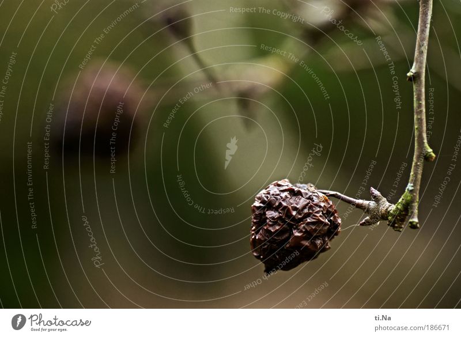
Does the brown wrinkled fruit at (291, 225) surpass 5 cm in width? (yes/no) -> No
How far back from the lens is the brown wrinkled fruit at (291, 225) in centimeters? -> Roughly 22.2 cm
